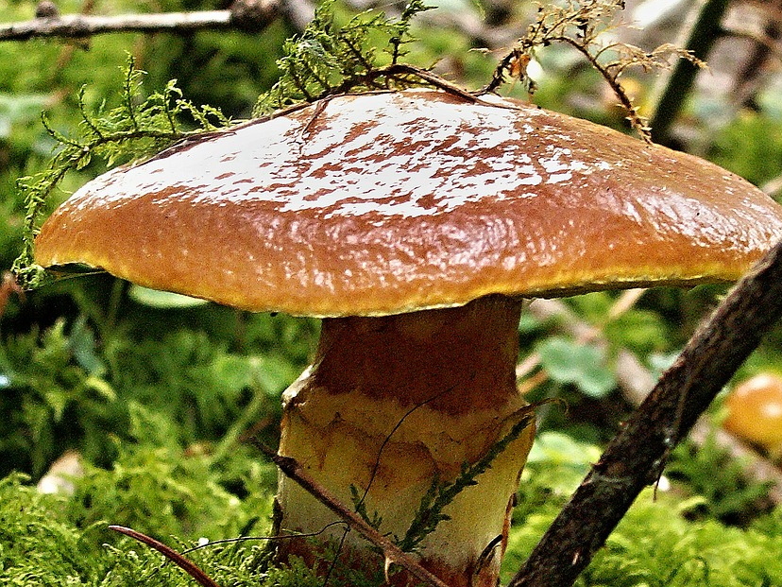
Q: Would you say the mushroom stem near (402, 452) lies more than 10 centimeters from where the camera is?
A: Yes.
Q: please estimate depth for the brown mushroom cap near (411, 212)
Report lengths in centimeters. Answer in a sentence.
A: The brown mushroom cap near (411, 212) lies at roughly 16.1 centimeters from the camera.
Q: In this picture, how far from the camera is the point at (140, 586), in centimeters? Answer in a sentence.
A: The point at (140, 586) has a depth from the camera of 19.7 centimeters.
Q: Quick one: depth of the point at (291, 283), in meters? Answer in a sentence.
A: The point at (291, 283) is at a depth of 0.157 meters.
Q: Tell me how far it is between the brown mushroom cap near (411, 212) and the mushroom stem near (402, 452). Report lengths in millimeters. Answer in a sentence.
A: The straight-line distance between the brown mushroom cap near (411, 212) and the mushroom stem near (402, 452) is 40 millimeters.
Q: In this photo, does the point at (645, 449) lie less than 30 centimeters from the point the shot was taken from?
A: Yes.
